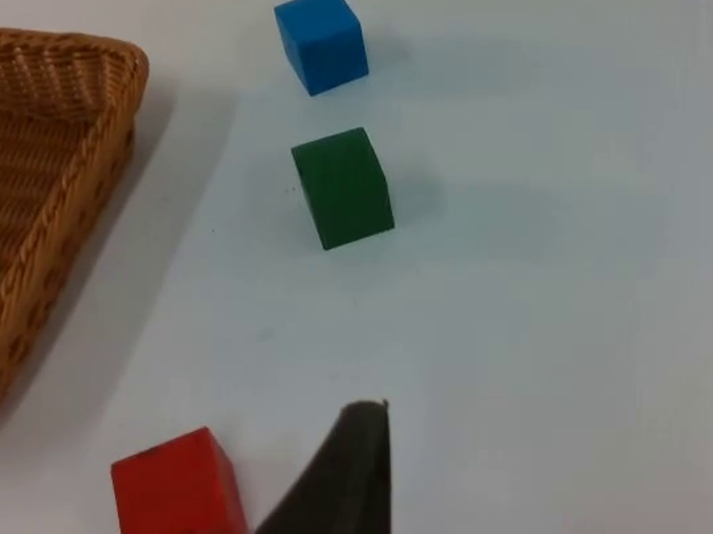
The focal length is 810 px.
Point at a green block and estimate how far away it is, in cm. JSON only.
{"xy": [342, 179], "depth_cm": 48.8}
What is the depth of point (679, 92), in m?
0.577
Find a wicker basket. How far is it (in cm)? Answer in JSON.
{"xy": [72, 89], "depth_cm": 57.8}
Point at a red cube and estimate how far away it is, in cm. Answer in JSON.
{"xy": [175, 488], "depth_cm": 38.6}
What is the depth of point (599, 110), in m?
0.572
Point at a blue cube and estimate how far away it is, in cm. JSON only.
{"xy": [320, 27], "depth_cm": 57.1}
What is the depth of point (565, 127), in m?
0.565
